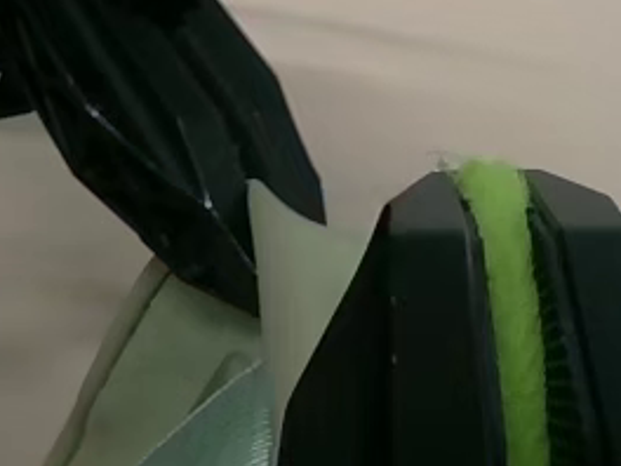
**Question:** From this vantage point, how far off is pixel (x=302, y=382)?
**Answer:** ~0.070 m

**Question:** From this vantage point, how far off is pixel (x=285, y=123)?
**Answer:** ~0.158 m

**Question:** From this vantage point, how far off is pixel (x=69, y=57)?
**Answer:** ~0.152 m

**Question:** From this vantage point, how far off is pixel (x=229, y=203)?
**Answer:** ~0.142 m

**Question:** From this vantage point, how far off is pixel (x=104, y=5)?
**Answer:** ~0.158 m

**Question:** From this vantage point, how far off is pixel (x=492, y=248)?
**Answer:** ~0.077 m

